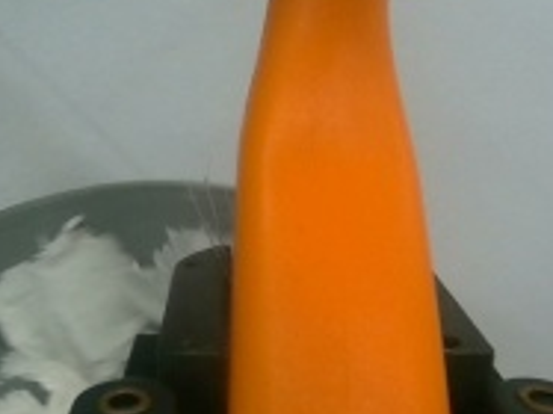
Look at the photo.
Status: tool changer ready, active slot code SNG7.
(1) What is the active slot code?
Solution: The active slot code is SNG7.
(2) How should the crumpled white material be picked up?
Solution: Pinch a raised fold gently and lift it slowly.
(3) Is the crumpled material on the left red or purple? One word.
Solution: White
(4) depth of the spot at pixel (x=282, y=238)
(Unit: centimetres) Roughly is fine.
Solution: 8 cm.
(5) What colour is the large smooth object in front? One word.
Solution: Orange
